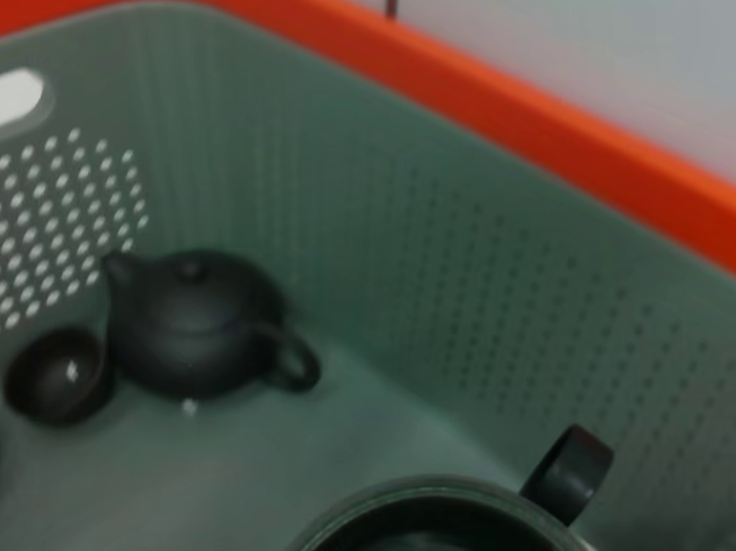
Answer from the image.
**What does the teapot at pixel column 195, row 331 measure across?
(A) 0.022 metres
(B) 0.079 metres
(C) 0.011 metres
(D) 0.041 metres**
B

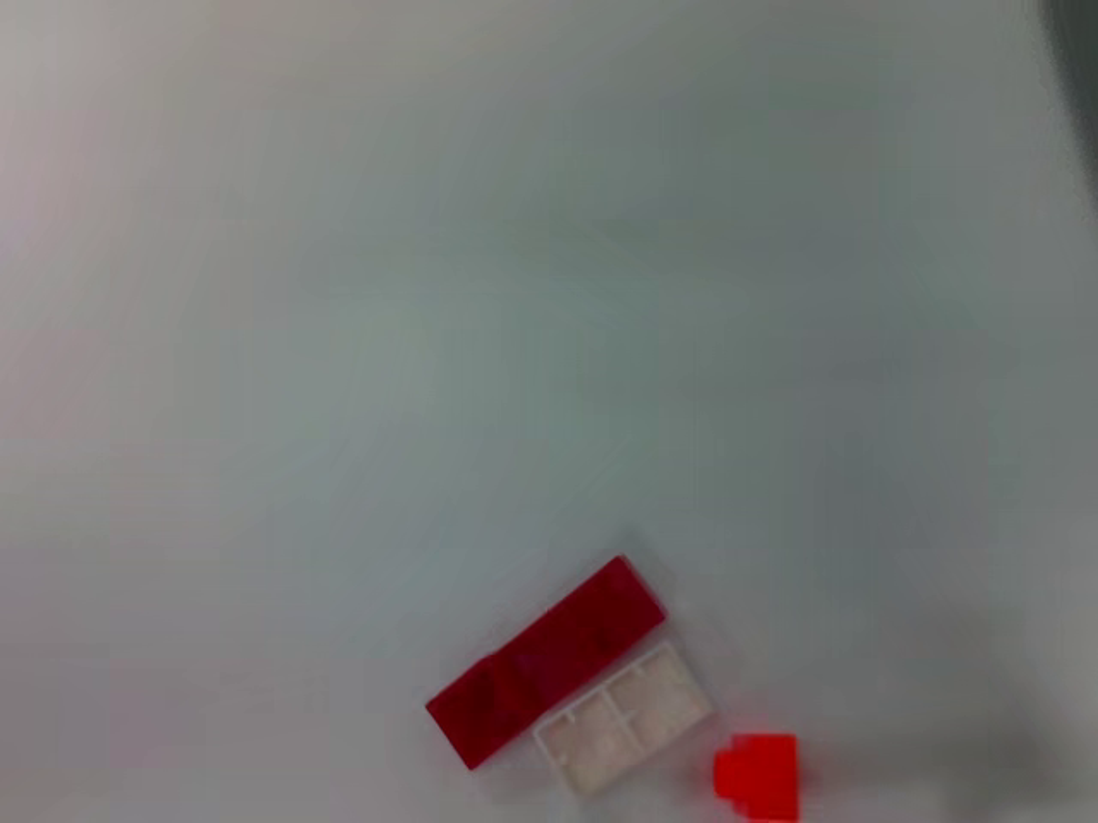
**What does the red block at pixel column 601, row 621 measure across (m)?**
0.015 metres.

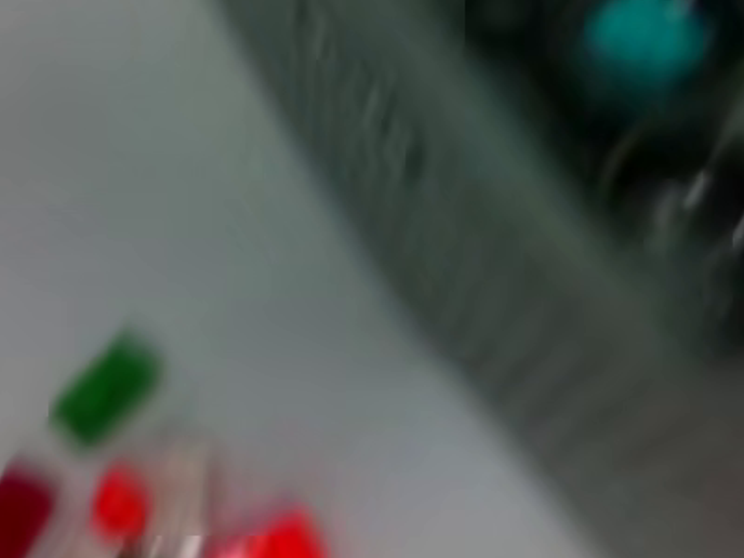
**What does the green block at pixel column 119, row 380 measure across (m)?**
0.019 metres.

